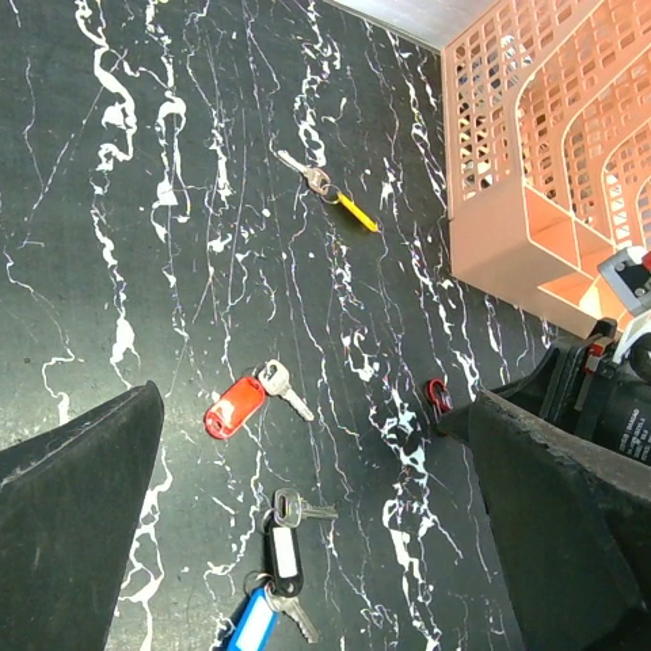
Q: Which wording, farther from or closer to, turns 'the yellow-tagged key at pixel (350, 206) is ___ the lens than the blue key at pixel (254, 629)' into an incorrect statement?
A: closer to
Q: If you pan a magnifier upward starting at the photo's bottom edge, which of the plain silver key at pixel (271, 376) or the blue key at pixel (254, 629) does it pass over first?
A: the blue key
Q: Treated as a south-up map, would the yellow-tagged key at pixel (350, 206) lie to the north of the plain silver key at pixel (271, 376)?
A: no
